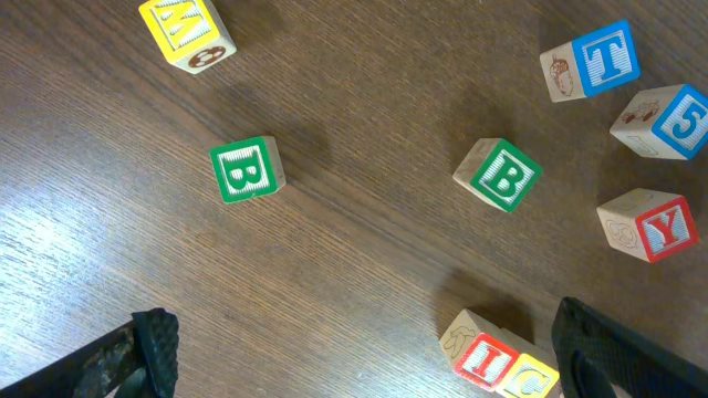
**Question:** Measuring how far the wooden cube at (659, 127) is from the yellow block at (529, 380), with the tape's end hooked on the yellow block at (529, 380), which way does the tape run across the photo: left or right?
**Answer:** right

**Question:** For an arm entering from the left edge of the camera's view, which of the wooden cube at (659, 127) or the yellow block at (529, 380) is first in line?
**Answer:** the yellow block

